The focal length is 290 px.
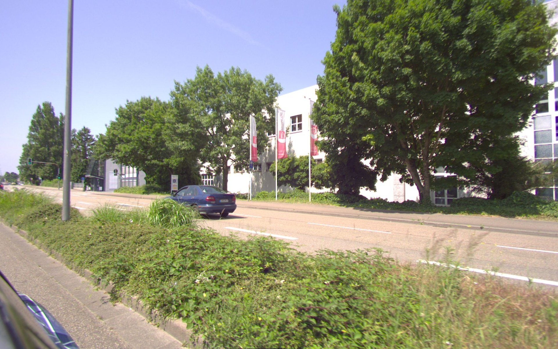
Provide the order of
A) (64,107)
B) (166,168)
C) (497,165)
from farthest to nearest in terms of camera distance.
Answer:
(166,168) > (497,165) > (64,107)

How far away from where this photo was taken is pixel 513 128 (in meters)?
11.7

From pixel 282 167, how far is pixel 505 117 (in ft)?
53.2

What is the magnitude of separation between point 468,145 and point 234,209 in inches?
506

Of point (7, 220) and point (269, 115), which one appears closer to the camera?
point (7, 220)

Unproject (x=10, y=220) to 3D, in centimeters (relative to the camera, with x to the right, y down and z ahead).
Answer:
(-826, 141, 908)

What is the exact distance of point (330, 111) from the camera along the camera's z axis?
50.4 ft

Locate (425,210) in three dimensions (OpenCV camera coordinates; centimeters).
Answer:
(771, 181, 1480)

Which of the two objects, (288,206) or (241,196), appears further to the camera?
(288,206)

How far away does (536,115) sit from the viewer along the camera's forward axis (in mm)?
11557

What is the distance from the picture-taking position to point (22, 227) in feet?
26.3

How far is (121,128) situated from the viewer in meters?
46.8

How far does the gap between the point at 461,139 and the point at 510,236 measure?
8814mm

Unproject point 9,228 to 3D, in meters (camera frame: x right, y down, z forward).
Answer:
(-8.07, 1.61, 8.81)

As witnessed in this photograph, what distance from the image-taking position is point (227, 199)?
1092 cm

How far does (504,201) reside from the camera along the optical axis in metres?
14.3

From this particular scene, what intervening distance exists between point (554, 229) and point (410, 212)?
219 inches

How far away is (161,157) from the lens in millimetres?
38304

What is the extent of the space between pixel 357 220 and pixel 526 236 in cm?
560

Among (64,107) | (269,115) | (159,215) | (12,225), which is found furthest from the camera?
(269,115)

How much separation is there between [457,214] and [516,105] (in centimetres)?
505

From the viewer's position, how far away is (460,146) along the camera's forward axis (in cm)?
1454
